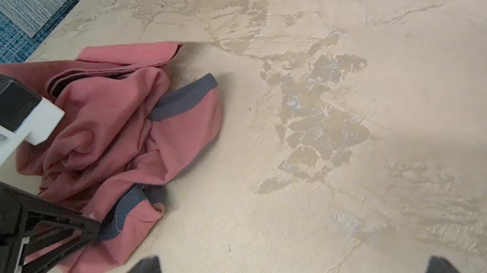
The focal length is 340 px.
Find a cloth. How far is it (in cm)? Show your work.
Pixel: (129, 136)
Opposite edges: (34, 174), (220, 105)
Size in pixels = sqrt((220 - 34)^2 + (174 - 105)^2) = 198 px
Physical size ≈ 20.4 cm
Distance from the camera = focal length * physical size / size in pixels = 340 * 20.4 / 198 = 35.0 cm
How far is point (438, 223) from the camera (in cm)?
25.6
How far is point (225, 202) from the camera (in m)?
0.325
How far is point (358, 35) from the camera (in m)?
0.398
